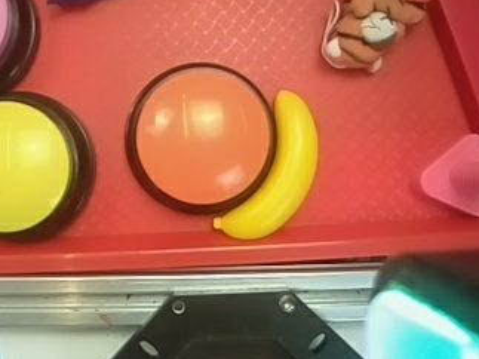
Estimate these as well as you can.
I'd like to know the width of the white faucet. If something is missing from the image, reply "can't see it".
can't see it
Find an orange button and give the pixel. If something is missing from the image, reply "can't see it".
(200, 134)
